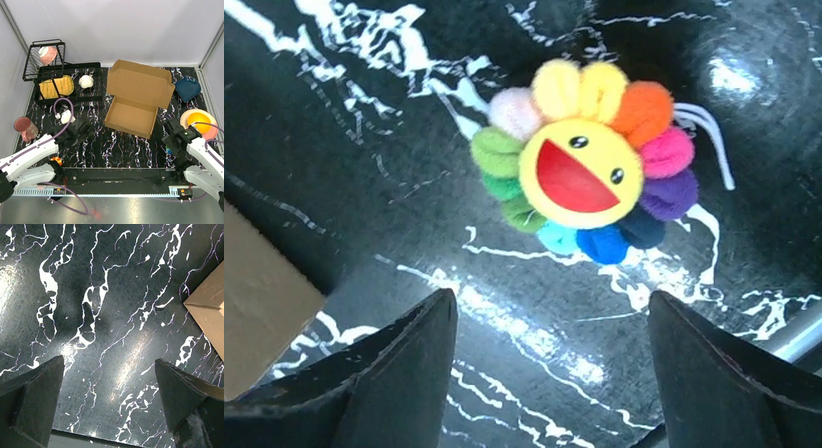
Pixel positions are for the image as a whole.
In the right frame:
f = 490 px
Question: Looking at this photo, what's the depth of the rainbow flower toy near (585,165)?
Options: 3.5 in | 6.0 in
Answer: 6.0 in

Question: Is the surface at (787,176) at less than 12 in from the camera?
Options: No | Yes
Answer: Yes

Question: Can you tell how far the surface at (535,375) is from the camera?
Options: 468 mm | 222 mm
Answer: 222 mm

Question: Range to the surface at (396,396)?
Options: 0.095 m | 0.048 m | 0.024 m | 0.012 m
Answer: 0.095 m

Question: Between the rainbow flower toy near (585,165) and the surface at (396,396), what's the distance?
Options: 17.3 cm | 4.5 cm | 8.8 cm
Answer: 8.8 cm

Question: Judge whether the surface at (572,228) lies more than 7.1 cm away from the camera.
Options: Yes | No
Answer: Yes

